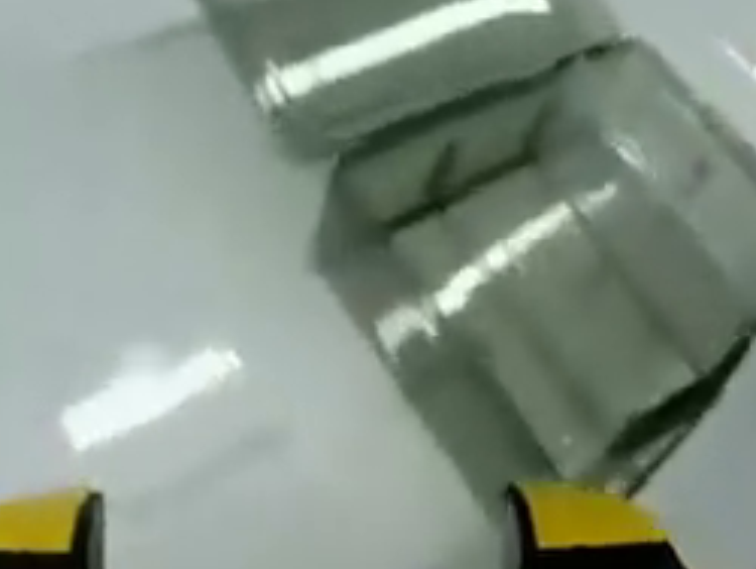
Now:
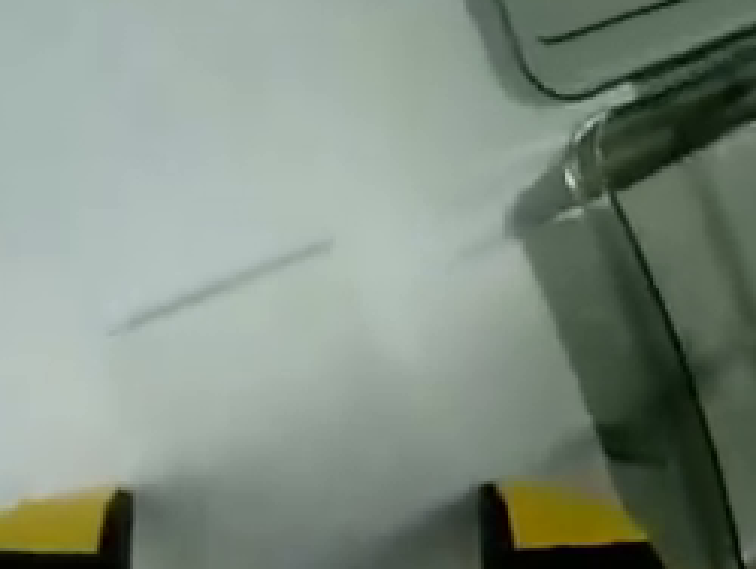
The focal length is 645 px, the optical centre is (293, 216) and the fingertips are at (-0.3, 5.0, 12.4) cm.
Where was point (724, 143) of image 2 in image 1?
[471, 199]
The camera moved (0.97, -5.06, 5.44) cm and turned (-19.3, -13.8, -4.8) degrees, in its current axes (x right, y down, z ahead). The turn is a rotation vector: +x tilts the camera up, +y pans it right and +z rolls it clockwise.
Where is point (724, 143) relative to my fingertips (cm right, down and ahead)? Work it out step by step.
Same point in image 1: (471, 199)
Lens distortion: too large to triangulate
Depth: about 13.8 cm
Right of the camera: about 11.0 cm
Down from the camera: about -1.9 cm
Offset = (right, down, depth) - fingertips = (11.0, -1.9, 13.8) - (-0.3, 5.0, 12.4) = (11.3, -6.9, 1.4) cm
If I closed now, would that point be between the fingertips? no
